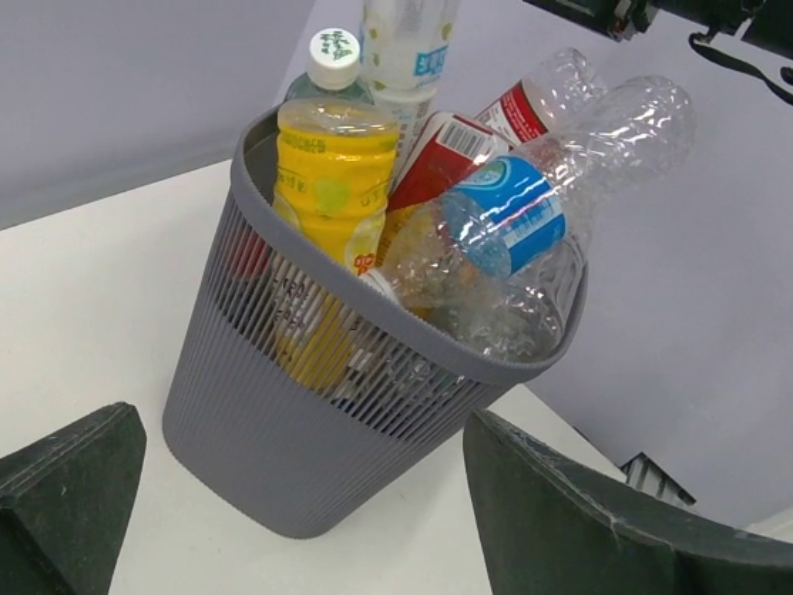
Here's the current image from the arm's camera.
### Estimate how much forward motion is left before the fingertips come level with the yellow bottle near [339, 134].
Approximately 22.4 cm

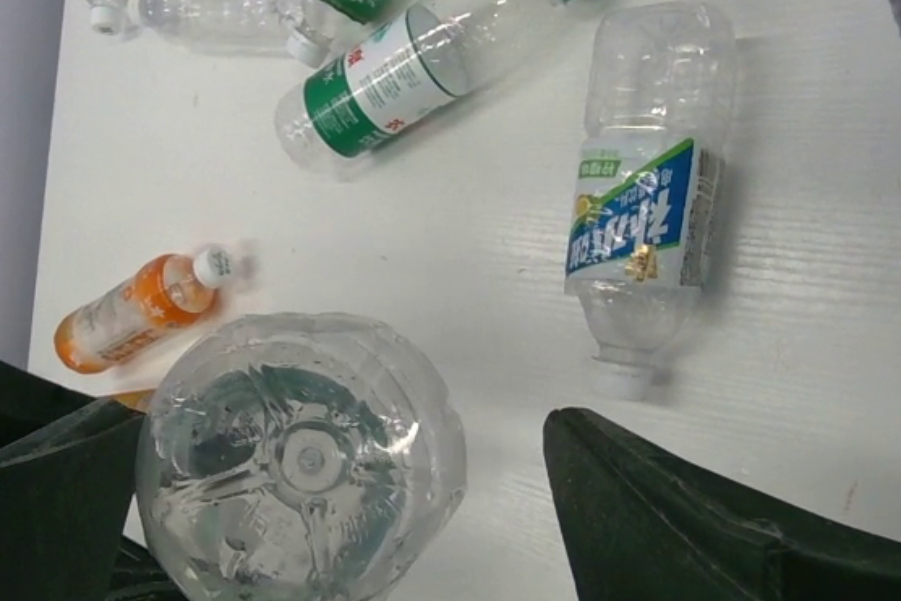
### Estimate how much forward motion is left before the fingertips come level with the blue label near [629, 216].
Approximately 17.6 cm

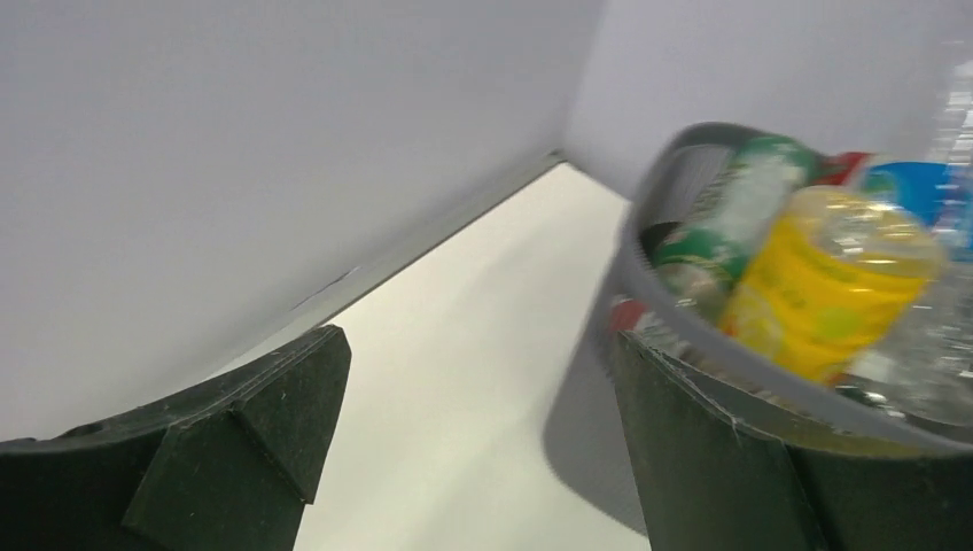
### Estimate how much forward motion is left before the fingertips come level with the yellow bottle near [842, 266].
Approximately 5.8 cm

